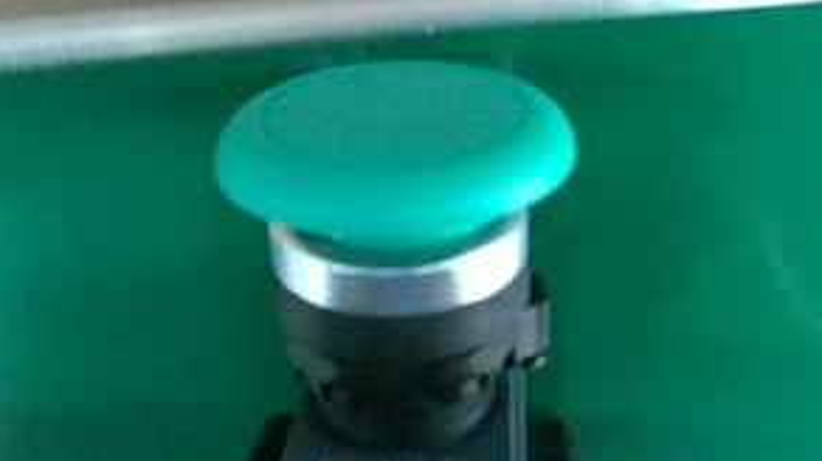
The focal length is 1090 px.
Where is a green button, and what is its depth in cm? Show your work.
Pixel: (387, 158)
Opposite edges: (215, 158), (572, 158)
Apparent span = 572 - 215 = 357 px
True span ~ 3.7 cm
Depth = focal length * true span / apparent span = 1090 * 3.7 / 357 = 11.3 cm
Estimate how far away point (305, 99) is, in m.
0.120
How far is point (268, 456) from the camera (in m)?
0.142
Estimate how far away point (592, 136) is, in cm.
14.4
